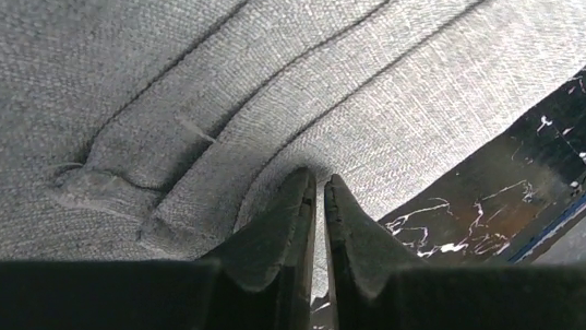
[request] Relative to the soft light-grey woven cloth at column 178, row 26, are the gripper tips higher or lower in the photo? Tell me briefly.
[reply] In the photo, the gripper tips appear lower than the soft light-grey woven cloth at column 178, row 26.
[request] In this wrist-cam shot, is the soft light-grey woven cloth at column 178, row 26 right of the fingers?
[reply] Nope.
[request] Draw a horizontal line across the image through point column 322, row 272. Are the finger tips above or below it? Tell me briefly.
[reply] The finger tips appear above point column 322, row 272 in the image.
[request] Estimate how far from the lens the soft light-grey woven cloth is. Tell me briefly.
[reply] I'd say 4 inches.
